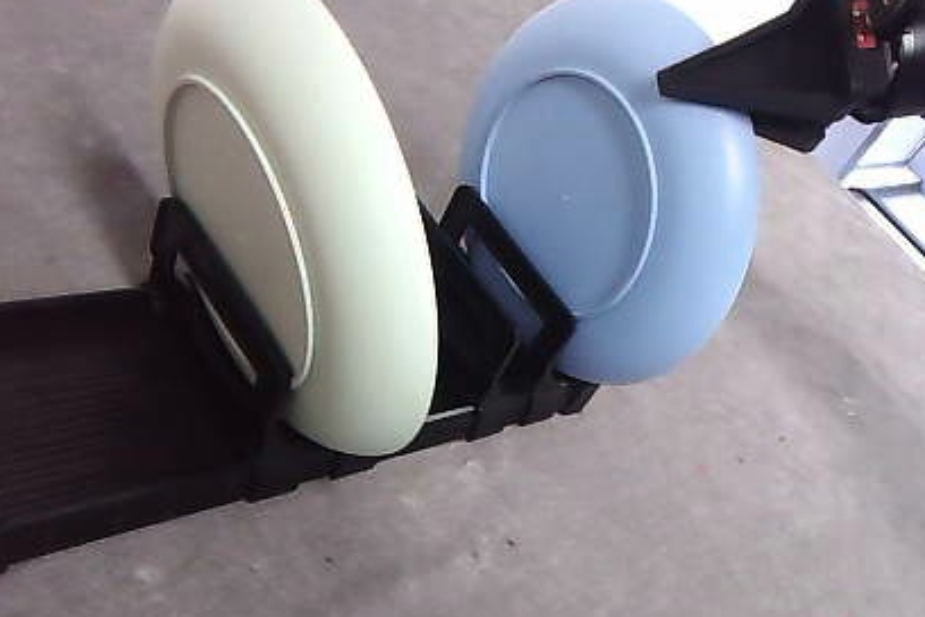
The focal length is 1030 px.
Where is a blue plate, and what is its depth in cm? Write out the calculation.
Location: (608, 205)
Endpoints: (535, 15), (705, 341)
Size in the image = √((705 − 535)² + (341 − 15)²) = 368 px
Actual size ≈ 18.2 cm
Distance from the camera = focal length × actual size / size in the image = 1030 × 18.2 / 368 = 50.9 cm
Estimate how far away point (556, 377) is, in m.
0.57
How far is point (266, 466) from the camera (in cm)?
44.1
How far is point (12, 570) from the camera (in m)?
0.38
